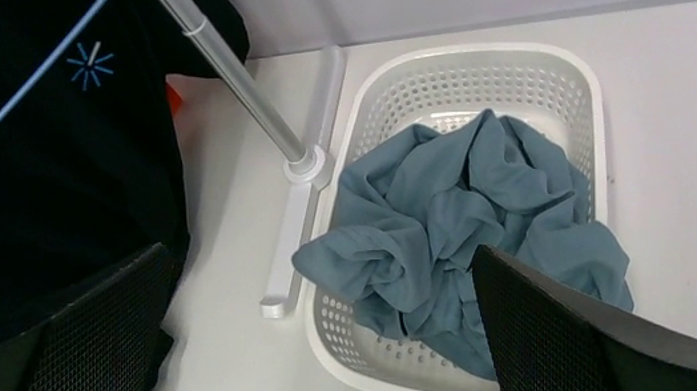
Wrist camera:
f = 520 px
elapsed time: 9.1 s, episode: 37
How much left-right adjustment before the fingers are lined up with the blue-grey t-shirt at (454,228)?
Right: 10.4 cm.
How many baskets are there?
One basket
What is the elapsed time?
The elapsed time is 9.1 s.
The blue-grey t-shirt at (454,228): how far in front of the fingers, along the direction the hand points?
15.9 cm.
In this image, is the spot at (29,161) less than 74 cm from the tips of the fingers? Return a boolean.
True
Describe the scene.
A white perforated basket holding a crumpled blue-grey cloth sits on a white surface. To its left are a metal pole on a white base and some black fabric with a small blue starburst mark. Two dark textured gripper fingers reach in from the bottom of the view.
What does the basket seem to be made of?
White plastic
